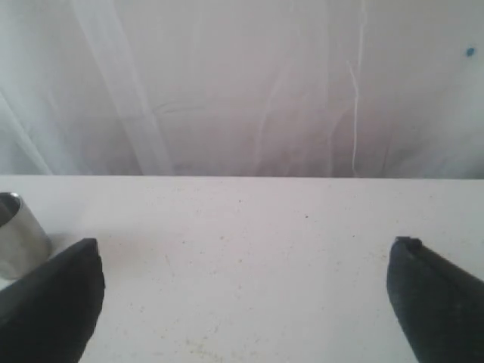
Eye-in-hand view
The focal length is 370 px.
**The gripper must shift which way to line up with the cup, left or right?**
Left, no doubt.

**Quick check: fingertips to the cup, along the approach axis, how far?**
Estimated 27.4 cm.

